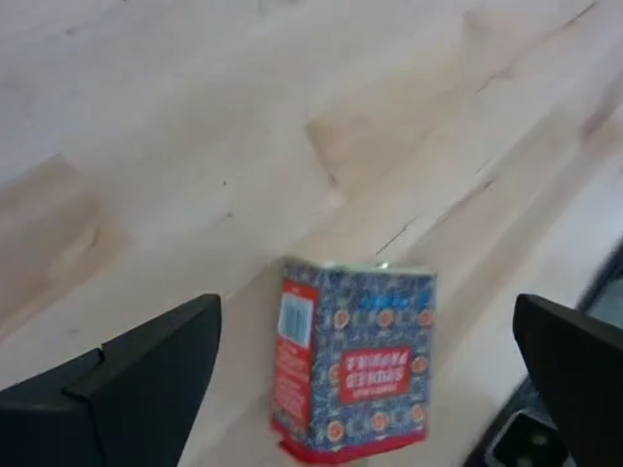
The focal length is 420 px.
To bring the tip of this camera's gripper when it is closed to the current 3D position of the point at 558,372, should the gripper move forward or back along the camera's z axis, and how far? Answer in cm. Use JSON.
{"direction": "back", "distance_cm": 2.3}

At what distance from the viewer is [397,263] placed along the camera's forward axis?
23.5cm

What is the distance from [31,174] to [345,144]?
0.136m

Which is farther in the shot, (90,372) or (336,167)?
(336,167)

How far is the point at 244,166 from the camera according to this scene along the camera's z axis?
0.634 ft

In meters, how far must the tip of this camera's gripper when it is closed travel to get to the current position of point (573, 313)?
0.046

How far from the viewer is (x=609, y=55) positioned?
1.075 ft

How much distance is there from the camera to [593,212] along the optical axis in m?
0.324

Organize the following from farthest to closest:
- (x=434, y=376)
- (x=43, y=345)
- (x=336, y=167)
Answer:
(x=434, y=376) > (x=336, y=167) > (x=43, y=345)

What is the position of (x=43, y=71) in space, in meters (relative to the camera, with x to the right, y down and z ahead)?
(-0.098, -0.059, 0.158)

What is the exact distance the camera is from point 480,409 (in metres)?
0.269

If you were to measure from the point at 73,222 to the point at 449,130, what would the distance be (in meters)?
0.203

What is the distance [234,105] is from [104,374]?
0.484ft

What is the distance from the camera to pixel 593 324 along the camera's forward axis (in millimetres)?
81

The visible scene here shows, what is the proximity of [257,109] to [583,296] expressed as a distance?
291mm

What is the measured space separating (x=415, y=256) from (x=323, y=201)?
6.8cm

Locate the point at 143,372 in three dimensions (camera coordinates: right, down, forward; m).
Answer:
(-0.028, 0.024, 0.072)

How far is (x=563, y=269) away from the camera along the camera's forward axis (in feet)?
1.008

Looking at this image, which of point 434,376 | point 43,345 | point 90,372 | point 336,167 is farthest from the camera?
point 434,376

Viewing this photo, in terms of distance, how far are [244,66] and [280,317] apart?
115 mm

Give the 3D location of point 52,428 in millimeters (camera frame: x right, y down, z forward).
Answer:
(-32, 24, 53)

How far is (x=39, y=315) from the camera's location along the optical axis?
6.28 inches

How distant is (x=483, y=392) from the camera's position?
26.9 centimetres

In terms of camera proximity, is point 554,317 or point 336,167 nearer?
point 554,317

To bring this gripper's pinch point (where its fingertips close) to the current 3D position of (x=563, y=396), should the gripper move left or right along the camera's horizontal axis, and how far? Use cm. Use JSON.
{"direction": "right", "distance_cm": 3.7}

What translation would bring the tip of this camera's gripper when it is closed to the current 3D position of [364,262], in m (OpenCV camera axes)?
(0.013, -0.005, 0.116)

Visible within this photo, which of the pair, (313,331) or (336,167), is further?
(336,167)
